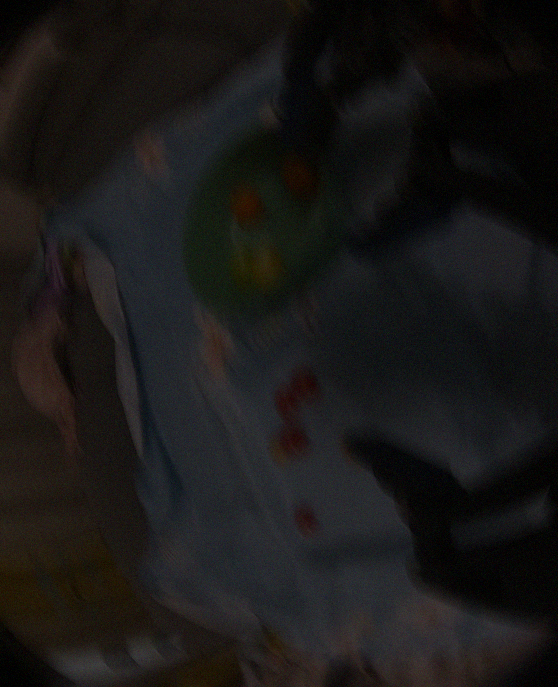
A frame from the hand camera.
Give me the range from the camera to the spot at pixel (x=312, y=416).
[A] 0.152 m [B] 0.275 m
[B]
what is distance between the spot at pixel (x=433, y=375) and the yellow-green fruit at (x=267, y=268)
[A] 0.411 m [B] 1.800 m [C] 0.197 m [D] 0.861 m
[C]
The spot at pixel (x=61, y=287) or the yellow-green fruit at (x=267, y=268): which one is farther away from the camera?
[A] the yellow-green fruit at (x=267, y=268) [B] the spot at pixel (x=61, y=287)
[B]
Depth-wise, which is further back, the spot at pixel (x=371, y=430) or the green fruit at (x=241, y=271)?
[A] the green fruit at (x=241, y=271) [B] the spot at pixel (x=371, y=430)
[A]
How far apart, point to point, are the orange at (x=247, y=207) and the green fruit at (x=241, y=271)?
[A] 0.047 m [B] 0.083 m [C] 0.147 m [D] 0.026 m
[B]
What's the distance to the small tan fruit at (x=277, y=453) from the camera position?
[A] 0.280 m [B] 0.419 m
[A]
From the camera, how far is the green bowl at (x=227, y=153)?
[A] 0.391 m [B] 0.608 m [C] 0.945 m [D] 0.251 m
[D]
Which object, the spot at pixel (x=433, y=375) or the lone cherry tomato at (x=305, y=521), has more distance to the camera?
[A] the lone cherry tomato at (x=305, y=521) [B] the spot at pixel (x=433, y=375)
[A]
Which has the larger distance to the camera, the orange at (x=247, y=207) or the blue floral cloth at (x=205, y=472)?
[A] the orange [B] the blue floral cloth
[B]
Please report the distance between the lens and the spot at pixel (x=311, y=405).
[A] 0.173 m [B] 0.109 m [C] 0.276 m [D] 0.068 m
[C]
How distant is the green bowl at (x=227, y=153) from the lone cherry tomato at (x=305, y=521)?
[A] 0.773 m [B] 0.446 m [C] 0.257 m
[B]
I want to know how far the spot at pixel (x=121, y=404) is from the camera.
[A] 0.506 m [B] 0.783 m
[A]
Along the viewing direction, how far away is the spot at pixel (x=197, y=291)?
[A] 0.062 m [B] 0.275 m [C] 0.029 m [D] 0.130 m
[B]
